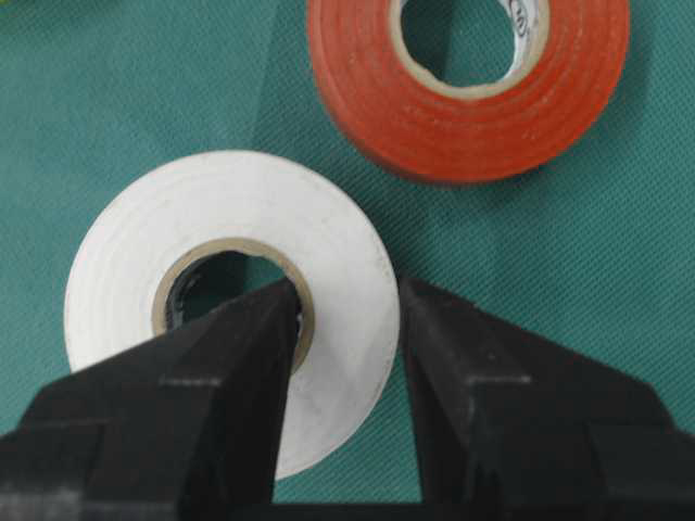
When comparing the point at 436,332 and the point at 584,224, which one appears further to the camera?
the point at 584,224

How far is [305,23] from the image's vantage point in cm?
17.8

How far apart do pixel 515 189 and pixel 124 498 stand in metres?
0.131

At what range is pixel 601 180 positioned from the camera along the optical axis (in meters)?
0.180

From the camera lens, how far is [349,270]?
149 millimetres

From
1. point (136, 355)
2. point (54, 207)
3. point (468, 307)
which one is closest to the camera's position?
point (136, 355)

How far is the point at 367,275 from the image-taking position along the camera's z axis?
0.149 m

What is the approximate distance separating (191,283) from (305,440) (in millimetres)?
47

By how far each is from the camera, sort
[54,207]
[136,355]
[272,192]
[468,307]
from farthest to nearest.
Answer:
[54,207] > [272,192] > [468,307] > [136,355]

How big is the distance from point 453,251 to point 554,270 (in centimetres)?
2.6

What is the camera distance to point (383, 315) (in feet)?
0.492

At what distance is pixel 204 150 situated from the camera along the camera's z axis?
0.178 meters

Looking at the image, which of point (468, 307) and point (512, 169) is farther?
point (512, 169)

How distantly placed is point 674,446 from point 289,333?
0.084 metres

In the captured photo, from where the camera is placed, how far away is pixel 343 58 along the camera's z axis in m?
0.160

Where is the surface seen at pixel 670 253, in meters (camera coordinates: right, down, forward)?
(0.084, -0.004, 0.181)

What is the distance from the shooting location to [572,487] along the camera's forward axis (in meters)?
0.078

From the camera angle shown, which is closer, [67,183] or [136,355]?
[136,355]

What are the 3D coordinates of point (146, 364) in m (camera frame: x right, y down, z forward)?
(-0.026, 0.013, 0.095)

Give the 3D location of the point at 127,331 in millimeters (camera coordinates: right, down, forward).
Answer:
(-46, 13, 152)

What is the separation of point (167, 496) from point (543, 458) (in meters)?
0.042

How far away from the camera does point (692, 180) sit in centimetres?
18.0

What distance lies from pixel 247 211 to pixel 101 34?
68mm
